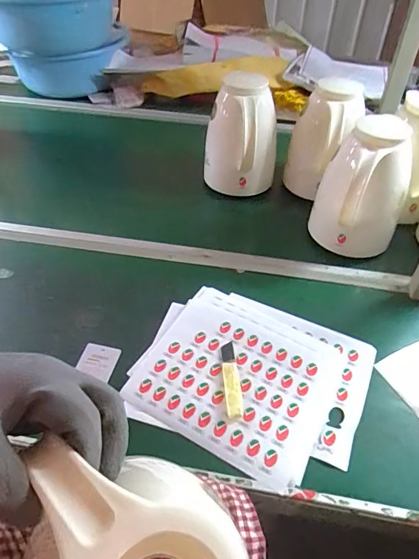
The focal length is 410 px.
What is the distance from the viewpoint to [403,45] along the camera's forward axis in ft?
2.95

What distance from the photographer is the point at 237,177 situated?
76.3 cm

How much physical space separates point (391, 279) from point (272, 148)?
1.098ft

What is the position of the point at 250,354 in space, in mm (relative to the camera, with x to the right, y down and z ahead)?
(57, 102, 560)

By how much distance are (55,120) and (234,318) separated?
28.78 inches

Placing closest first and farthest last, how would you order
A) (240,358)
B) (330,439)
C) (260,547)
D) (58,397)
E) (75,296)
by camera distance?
(58,397) → (260,547) → (330,439) → (240,358) → (75,296)

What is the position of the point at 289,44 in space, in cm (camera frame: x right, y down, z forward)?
(21.3, -62.8, 107.2)

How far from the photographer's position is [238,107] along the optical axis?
705 millimetres

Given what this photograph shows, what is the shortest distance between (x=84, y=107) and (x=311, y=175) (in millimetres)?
579

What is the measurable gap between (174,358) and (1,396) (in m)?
0.33

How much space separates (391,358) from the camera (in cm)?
56.6

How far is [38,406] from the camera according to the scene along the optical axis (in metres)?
0.23

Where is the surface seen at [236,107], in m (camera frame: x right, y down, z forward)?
(0.048, -0.302, 0.707)

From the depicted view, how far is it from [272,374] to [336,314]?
15.3 cm

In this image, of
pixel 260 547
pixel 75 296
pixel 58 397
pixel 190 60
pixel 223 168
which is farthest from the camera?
pixel 190 60

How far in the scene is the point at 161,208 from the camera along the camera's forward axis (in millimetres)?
804

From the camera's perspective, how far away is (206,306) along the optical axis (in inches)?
24.16

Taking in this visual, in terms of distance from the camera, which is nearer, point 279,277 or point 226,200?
point 279,277

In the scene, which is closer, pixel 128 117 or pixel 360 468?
pixel 360 468

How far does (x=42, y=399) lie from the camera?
23.2 centimetres

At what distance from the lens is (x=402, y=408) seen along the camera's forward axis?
1.705 feet

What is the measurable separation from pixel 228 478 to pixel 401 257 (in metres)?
0.53

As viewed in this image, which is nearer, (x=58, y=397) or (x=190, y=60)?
(x=58, y=397)
